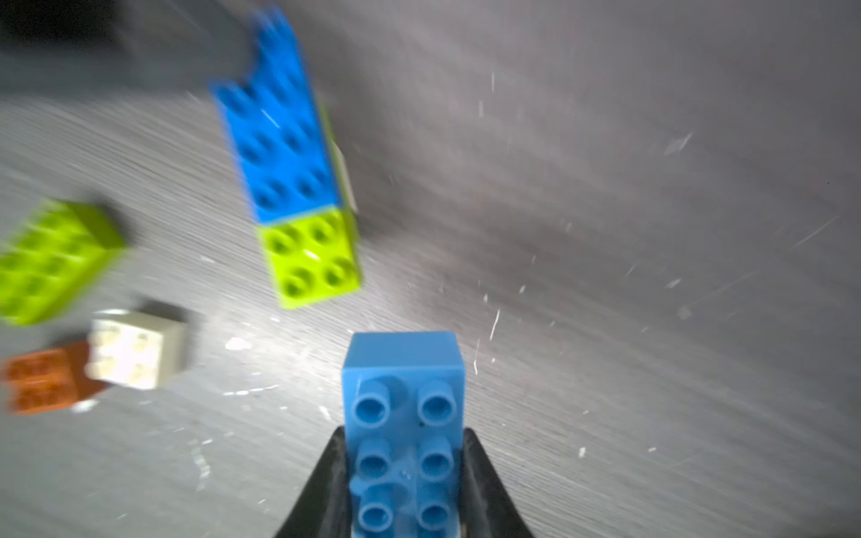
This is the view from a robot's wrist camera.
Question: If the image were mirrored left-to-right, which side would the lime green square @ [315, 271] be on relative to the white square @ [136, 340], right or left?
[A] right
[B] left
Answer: [B]

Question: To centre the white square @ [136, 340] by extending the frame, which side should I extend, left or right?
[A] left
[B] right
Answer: [A]

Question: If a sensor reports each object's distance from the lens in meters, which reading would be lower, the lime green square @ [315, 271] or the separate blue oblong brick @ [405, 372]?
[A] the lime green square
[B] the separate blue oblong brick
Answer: [B]

